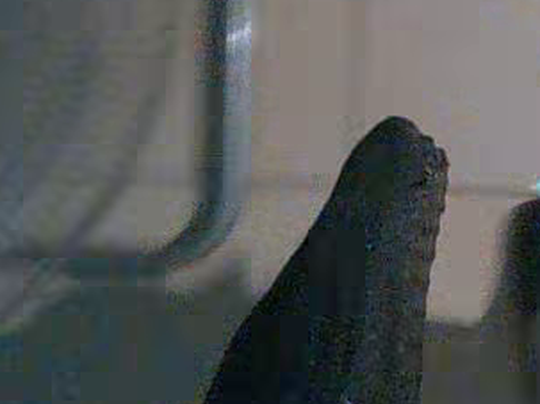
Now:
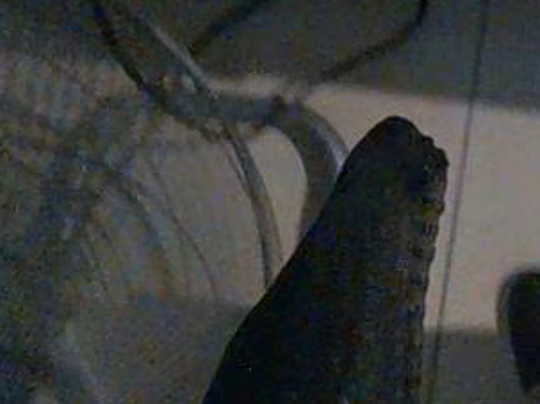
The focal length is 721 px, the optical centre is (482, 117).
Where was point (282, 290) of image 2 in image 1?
on the gripper
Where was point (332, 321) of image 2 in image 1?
on the gripper
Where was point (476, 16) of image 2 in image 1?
out of view
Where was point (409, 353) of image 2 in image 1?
on the gripper
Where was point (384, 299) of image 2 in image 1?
on the gripper
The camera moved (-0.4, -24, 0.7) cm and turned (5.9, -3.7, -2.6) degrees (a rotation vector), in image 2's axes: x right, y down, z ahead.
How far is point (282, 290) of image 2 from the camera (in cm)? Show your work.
Match in image 1: it moves with the camera, so can't triangulate
Depth ≈ 6.9 cm
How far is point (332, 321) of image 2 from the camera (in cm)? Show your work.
Match in image 1: it moves with the camera, so can't triangulate
Depth ≈ 6.5 cm
